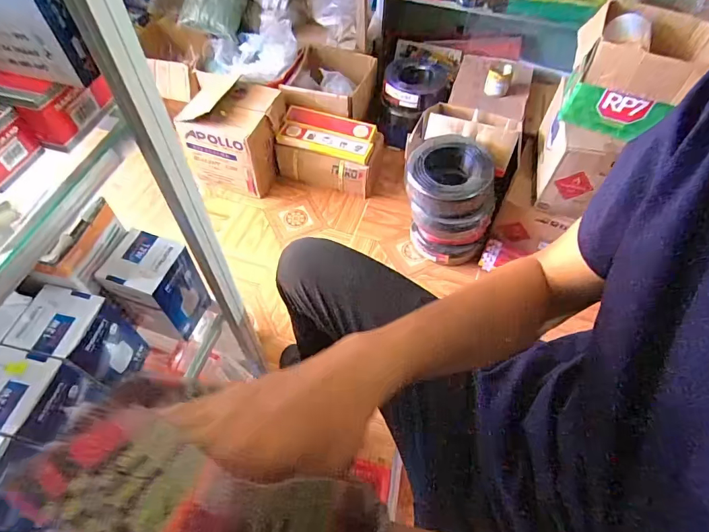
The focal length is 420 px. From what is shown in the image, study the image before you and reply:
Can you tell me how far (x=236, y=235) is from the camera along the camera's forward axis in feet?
4.462

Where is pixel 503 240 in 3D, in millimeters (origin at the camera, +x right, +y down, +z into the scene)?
(432, -73, 1228)

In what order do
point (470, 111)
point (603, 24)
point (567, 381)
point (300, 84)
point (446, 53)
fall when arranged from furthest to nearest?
point (446, 53) → point (300, 84) → point (470, 111) → point (603, 24) → point (567, 381)

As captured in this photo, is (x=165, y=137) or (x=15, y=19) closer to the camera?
(x=15, y=19)

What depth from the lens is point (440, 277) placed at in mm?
1266

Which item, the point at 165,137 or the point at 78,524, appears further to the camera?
the point at 165,137

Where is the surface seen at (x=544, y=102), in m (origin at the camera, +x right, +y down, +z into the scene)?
(0.605, -0.520, 1.352)

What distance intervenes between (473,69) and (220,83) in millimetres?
843

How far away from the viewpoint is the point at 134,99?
0.353m

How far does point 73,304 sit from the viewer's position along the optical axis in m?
0.524

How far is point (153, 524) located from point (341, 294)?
18.34 inches

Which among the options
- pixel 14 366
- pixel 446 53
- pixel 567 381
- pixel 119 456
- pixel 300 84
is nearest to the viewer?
pixel 119 456

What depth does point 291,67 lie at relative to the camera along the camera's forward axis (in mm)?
1474

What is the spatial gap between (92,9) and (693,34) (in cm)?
110.5

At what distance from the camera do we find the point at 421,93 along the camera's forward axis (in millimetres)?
1431

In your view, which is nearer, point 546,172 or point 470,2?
point 546,172

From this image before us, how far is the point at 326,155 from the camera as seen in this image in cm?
133.5

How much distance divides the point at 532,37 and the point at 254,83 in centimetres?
92.1

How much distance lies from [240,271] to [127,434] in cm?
103.6

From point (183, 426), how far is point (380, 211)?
1.202 metres

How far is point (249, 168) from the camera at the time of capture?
1.328 metres

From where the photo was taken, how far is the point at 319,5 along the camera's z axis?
1.528 m

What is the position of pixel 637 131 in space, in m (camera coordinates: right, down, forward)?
(0.641, -0.304, 0.960)
